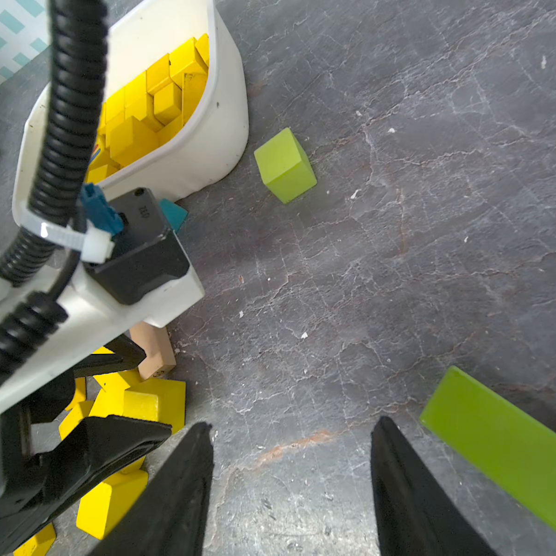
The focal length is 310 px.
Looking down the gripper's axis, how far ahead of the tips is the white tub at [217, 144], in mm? 183 mm from the fingertips.
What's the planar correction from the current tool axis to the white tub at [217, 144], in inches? To center the white tub at [217, 144] on the tool axis, the gripper moves 2.2 in left and 2.4 in up.
